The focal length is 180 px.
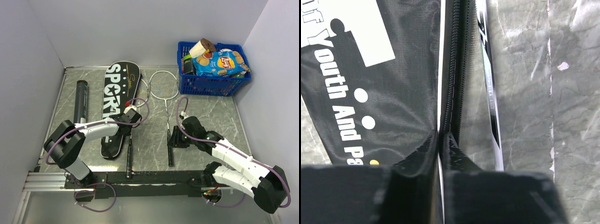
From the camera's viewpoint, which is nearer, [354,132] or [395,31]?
[395,31]

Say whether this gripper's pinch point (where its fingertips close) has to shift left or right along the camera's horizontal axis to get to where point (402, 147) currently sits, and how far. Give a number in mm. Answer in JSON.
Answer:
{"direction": "left", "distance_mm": 41}

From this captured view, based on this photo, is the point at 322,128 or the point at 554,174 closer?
the point at 554,174

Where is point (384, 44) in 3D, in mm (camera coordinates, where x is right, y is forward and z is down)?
(-55, 153, -58)

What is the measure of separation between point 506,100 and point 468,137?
46mm

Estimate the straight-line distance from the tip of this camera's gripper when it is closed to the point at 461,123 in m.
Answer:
0.02

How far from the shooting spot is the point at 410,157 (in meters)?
0.09

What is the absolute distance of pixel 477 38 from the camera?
135 millimetres

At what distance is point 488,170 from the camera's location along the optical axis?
0.549 feet

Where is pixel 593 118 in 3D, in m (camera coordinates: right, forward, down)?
(0.108, 0.136, 0.004)

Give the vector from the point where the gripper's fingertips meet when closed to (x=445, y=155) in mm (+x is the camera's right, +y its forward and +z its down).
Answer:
(4, -56, 4)

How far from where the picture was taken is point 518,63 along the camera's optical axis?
136mm

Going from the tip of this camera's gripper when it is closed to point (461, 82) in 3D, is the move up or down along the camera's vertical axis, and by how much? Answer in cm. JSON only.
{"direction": "up", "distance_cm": 4.2}

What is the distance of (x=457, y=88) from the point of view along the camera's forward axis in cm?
14.4

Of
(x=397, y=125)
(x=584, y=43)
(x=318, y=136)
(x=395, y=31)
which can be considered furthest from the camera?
(x=318, y=136)

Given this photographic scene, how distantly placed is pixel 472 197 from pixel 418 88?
0.14 m

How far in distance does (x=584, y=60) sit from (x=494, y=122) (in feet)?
0.25

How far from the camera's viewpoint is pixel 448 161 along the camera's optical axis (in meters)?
0.09

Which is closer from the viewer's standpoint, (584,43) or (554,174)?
(584,43)

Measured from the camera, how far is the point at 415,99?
0.16 m

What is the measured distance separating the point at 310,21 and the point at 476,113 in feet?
0.53

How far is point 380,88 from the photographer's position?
168 mm

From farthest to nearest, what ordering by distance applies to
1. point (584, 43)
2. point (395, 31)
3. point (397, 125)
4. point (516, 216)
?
point (397, 125) > point (395, 31) > point (584, 43) > point (516, 216)

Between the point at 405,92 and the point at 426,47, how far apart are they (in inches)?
1.71

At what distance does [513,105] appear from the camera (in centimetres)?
14.6

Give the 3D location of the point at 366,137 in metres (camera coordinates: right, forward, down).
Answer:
(-0.086, 0.188, 0.026)

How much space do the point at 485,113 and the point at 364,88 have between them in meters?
0.11
